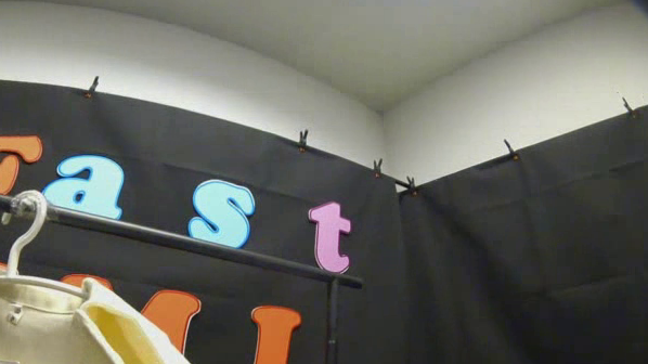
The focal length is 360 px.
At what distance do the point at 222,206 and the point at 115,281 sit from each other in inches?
17.88

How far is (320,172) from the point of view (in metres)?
1.498

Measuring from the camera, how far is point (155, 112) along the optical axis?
1.184 meters

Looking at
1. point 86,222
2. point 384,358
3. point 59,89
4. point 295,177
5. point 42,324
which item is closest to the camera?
point 42,324

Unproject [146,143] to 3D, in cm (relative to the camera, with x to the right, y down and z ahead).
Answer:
(-59.4, -17.8, 108.6)

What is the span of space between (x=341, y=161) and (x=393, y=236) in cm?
45.2

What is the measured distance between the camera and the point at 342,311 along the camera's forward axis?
3.814 feet

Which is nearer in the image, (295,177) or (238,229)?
(238,229)

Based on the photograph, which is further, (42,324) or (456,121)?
(456,121)

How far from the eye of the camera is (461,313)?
1.196 metres

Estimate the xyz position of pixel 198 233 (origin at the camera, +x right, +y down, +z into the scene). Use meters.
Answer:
(-0.384, 0.174, 1.001)

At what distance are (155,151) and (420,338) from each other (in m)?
1.287

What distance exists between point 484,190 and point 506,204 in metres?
0.145

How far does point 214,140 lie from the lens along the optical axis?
1264 mm

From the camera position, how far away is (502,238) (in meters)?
1.260

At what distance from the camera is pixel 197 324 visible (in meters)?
0.838

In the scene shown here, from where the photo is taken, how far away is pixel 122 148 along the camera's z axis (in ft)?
3.335

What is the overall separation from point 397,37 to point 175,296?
2.359 meters

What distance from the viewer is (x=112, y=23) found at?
1657 mm

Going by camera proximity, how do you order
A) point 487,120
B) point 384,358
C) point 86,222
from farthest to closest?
1. point 487,120
2. point 384,358
3. point 86,222

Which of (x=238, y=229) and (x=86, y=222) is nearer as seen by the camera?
(x=86, y=222)

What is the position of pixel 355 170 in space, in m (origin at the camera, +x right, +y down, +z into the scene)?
(0.154, -0.065, 1.658)

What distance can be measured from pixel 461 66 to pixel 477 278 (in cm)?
192.5
